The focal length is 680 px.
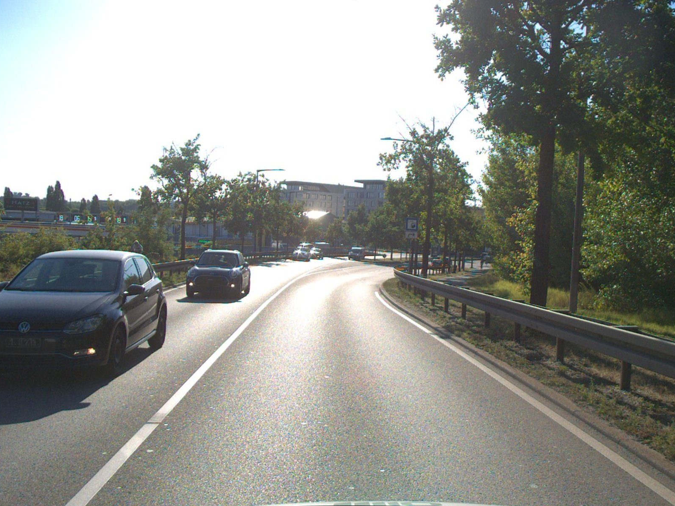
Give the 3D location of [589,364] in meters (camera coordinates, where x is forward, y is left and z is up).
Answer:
(9.23, -3.44, -1.45)

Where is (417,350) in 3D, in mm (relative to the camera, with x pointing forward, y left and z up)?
(10630, -1243, -1454)

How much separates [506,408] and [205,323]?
8.65 m

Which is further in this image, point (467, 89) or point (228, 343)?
point (467, 89)

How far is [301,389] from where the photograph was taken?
25.1ft

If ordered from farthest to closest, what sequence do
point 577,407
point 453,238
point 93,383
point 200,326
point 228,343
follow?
point 453,238 → point 200,326 → point 228,343 → point 93,383 → point 577,407

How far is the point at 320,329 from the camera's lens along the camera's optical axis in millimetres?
13402

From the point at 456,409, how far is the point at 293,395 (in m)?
1.70

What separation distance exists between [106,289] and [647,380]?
6989mm

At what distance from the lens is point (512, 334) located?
1201 centimetres

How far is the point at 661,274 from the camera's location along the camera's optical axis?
18289mm

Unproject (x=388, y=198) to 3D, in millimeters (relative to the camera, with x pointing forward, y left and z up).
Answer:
(36142, -2721, 2747)

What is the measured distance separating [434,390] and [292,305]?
11.5 meters

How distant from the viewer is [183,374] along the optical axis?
8356 millimetres

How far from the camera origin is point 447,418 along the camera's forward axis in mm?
6335

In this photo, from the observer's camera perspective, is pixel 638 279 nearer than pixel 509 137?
No

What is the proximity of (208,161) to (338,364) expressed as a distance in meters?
29.8

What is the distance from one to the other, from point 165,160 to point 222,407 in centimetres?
2902

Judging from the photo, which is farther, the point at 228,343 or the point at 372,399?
the point at 228,343

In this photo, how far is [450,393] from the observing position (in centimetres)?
749

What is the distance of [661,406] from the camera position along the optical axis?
6.49 metres

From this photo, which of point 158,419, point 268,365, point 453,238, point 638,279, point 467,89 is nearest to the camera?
point 158,419

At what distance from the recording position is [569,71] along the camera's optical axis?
10622 millimetres
